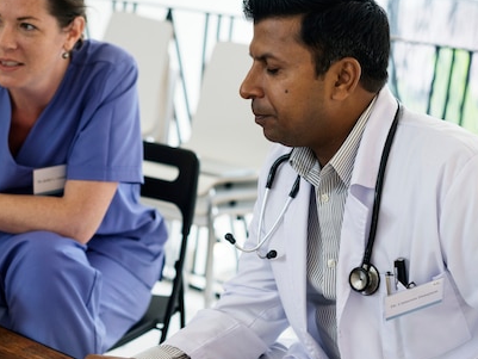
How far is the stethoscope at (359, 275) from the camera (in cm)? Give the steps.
Endpoints: (225, 239), (401, 106)
True size ≈ 34.5 cm
Size in pixels = √((401 − 225)² + (239 − 106)²) = 221 px
Focal length ≈ 960 px
Depth = focal length × true size ÷ size in pixels = 960 × 34.5 ÷ 221 = 149.9 cm
